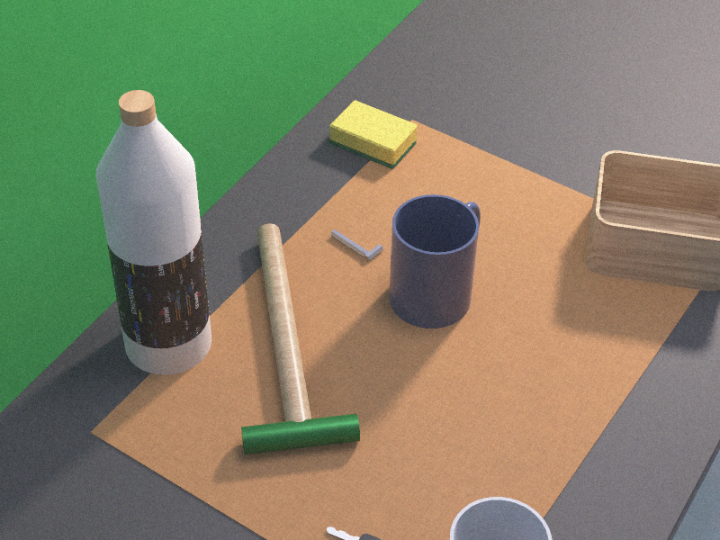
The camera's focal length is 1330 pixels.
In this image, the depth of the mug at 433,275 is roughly 1.31 meters.
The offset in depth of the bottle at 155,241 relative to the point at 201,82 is -0.56 meters.
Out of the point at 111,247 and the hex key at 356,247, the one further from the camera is the hex key at 356,247.
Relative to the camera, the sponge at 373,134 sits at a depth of 1.54 meters.
